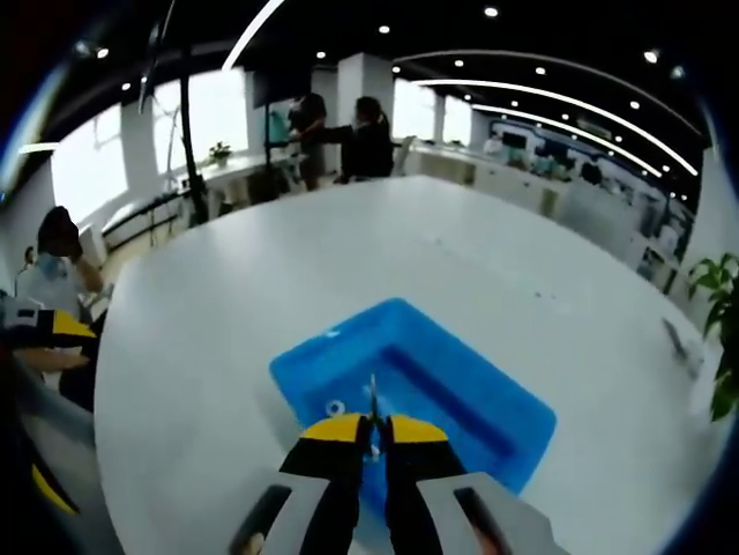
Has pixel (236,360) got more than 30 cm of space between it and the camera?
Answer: No.
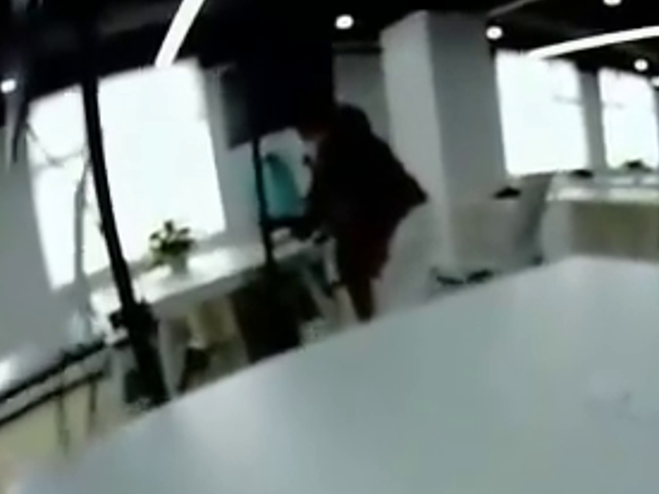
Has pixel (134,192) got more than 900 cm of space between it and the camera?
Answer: No.
